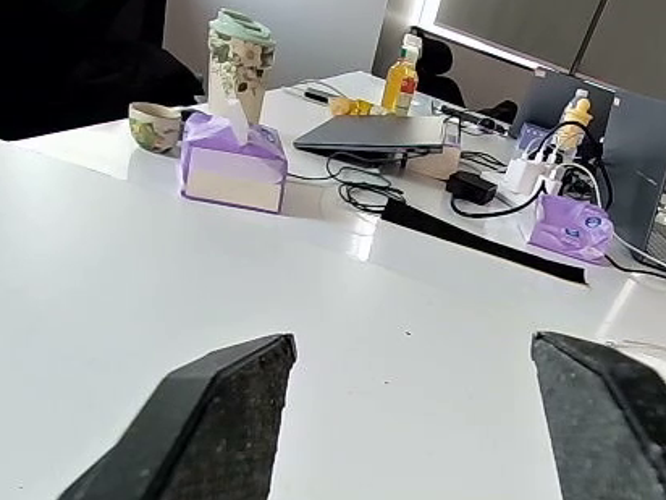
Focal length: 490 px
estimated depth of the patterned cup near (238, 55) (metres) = 0.712
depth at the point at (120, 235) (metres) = 0.428
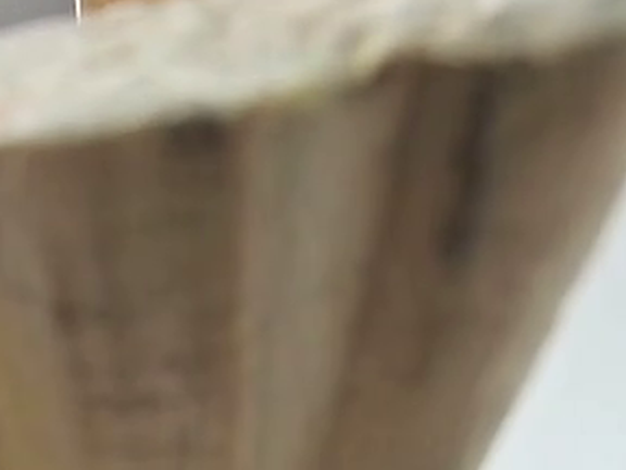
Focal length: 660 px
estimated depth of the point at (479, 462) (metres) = 0.059
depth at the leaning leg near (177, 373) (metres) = 0.046
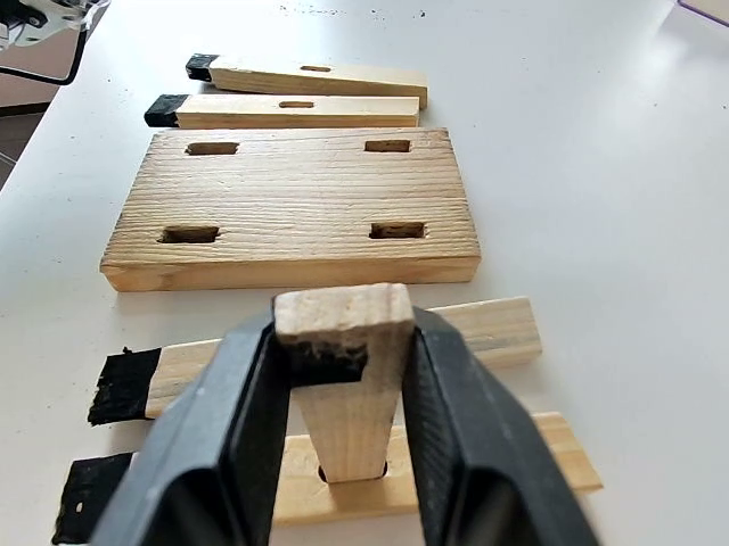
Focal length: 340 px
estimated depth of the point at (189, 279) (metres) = 0.215
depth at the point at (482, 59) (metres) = 0.383
